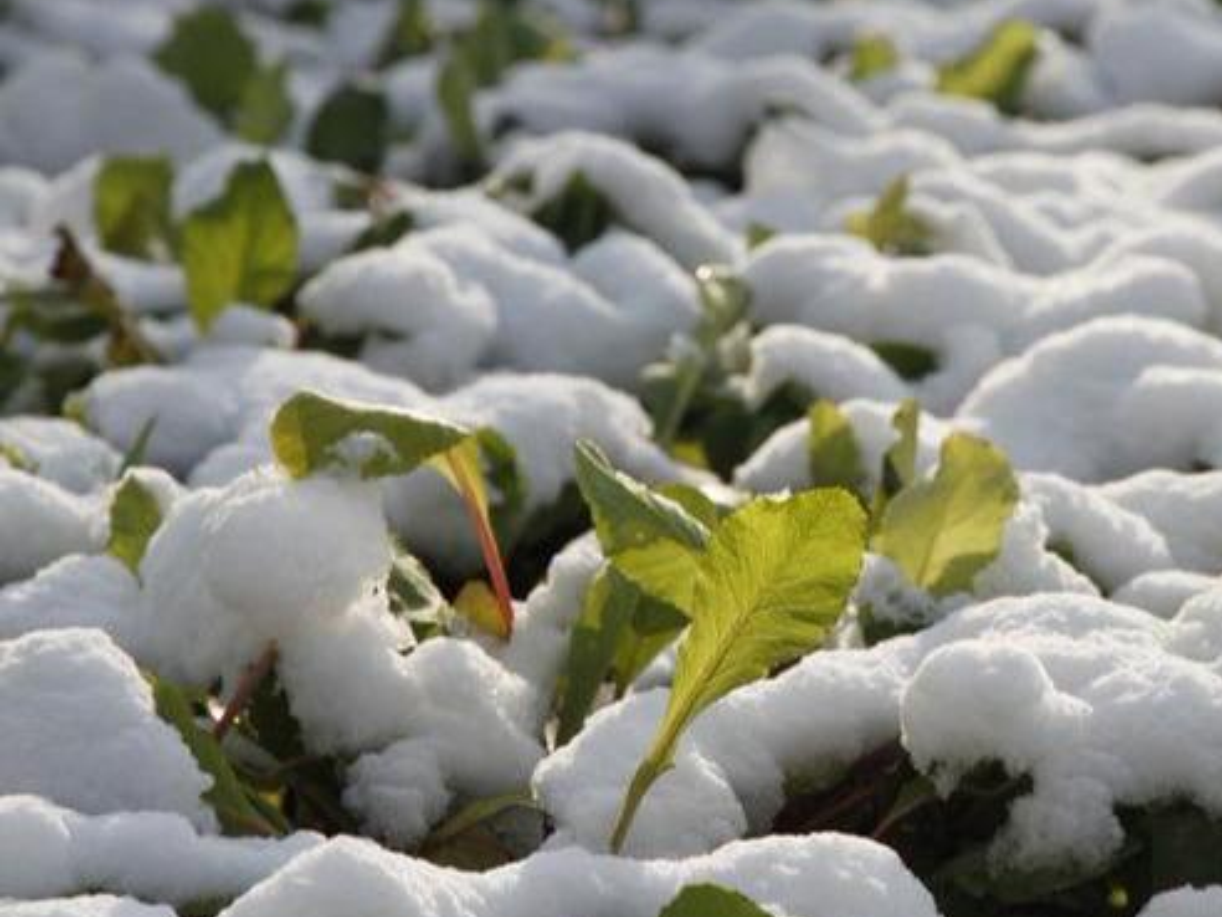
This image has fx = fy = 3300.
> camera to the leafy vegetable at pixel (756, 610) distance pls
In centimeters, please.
Roughly 106.5 centimeters
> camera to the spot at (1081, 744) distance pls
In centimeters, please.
Roughly 109.7 centimeters
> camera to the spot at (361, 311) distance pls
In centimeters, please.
Roughly 154.4 centimeters
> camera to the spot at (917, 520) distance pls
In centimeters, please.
Roughly 120.7 centimeters
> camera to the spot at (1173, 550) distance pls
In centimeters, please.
Roughly 132.5 centimeters
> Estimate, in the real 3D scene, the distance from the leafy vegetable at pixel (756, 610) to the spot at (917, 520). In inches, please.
Roughly 6.1 inches
